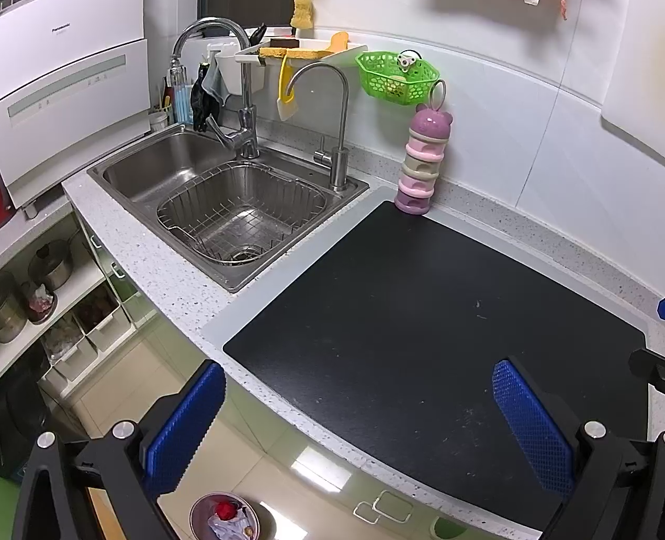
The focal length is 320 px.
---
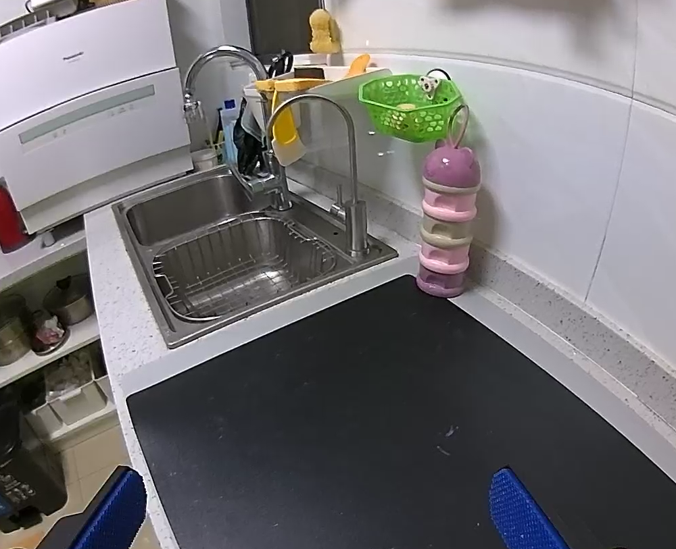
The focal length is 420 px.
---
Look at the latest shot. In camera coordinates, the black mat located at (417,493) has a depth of 33.8cm.
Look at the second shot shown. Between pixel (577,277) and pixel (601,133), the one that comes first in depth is pixel (601,133).
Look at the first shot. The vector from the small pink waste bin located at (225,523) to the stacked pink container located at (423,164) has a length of 114.1cm.
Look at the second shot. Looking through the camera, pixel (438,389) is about 44.8cm away.
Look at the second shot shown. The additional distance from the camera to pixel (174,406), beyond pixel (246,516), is 11.6cm.
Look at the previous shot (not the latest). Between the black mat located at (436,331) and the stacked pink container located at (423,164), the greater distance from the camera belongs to the stacked pink container.
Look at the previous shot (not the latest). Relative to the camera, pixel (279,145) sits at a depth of 84.9cm.
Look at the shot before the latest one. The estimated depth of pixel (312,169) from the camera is 75.0cm.
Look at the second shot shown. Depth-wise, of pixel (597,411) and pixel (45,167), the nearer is pixel (597,411).
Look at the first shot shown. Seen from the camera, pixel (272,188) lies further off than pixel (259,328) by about 32.7cm.
